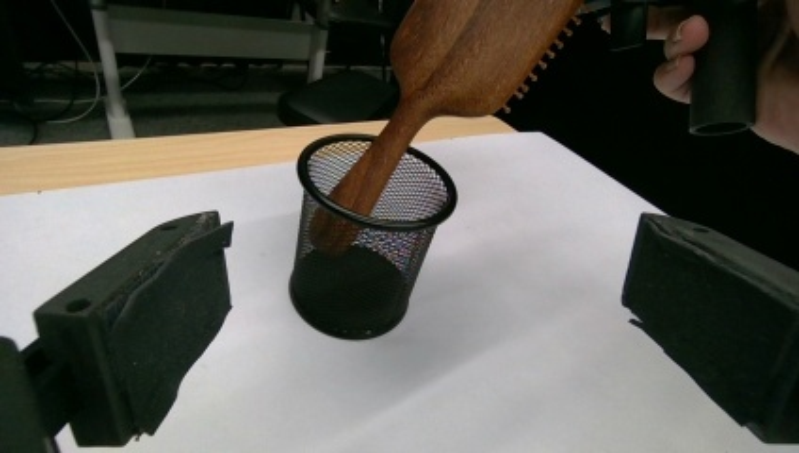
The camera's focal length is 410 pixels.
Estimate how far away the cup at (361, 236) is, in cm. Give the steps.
Real span ≈ 7.5 cm
Endpoints: (299, 233), (431, 241)
Apparent span = √((431 - 299)² + (241 - 233)²) = 132 px
Distance from the camera = focal length × real span / apparent span = 410 × 7.5 / 132 = 23.3 cm
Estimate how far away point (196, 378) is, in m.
0.215
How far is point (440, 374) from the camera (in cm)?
25.5
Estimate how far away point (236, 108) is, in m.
1.766
